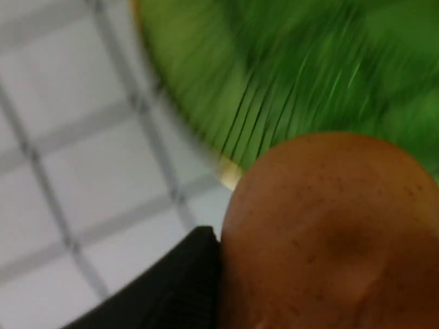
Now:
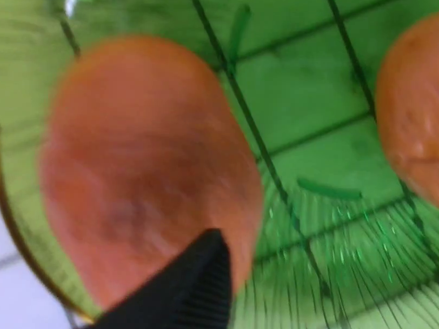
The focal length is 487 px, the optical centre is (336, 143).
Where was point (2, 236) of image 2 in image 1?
[114, 83]
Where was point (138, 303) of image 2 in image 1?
on the gripper
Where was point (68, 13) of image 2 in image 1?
out of view
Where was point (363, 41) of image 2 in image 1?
out of view
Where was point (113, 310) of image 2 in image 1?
on the gripper
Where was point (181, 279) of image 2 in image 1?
on the gripper
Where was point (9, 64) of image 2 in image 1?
out of view
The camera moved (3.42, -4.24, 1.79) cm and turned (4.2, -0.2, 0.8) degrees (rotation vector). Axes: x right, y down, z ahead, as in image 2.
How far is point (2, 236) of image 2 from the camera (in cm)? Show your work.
Match in image 1: (114, 83)
Lens distortion: small
With the camera's turn undone = (114, 83) rotated by (-4.2, 0.2, -0.8) degrees = (117, 122)
Parallax in x = 117 - 2 = 115 px
Pixels from centre = 117 - 336 = -219 px
Depth = (focal length * move right - pixels from centre * move ahead) / parallax = (487 * 3.42 - (-219) * 1.79) / 115 = (1665.54 - (-392.01)) / 115 = 2057.55 / 115 = 17.9 cm
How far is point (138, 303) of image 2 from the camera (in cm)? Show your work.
Match in image 1: it moves with the camera, so can't triangulate
Depth by eye ≈ 8.1 cm
